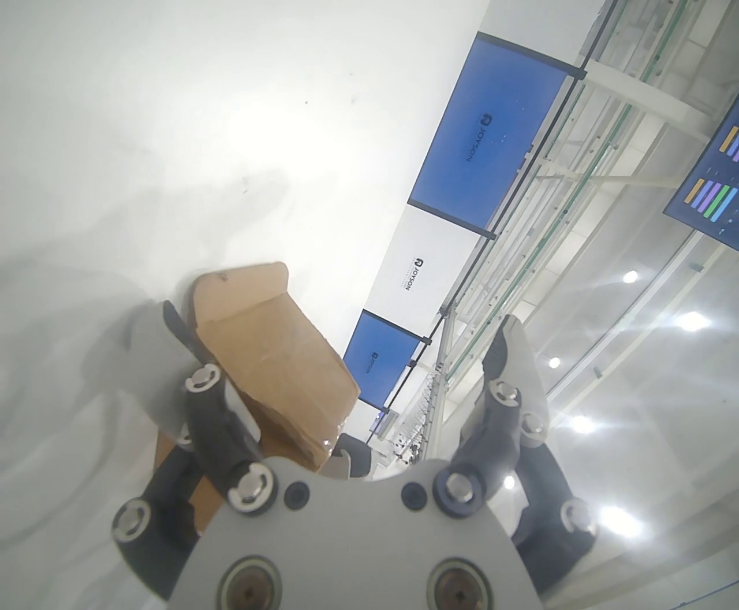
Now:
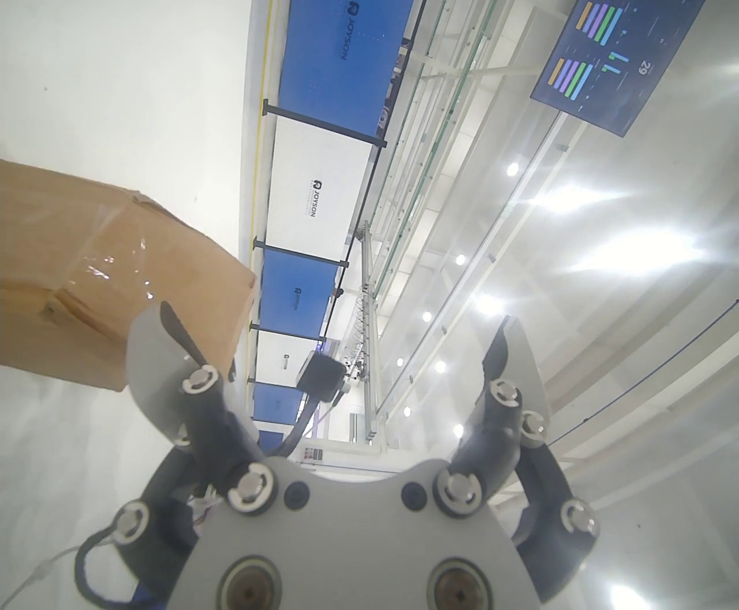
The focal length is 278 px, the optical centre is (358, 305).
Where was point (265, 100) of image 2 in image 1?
hidden
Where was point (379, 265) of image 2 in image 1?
[459, 347]
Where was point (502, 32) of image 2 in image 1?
[630, 144]
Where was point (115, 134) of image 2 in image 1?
[335, 259]
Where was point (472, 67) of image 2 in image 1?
[593, 173]
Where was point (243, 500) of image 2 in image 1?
on the gripper
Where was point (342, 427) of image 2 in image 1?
hidden
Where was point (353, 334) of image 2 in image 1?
[414, 411]
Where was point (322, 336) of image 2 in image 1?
[386, 407]
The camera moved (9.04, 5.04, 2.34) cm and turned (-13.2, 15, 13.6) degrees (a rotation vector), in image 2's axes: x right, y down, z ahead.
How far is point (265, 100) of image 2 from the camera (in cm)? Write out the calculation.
In image 1: hidden, so can't triangulate
Depth ≈ 246.0 cm
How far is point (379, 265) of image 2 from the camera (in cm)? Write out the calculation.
In image 1: (459, 347)
Lens distortion: small
With the camera's turn undone = (459, 347) rotated by (13.2, -15, -13.6) degrees = (382, 267)
Parallax in x = 382 − 379 = 3 px, too small to triangulate
Depth ≈ 609.5 cm
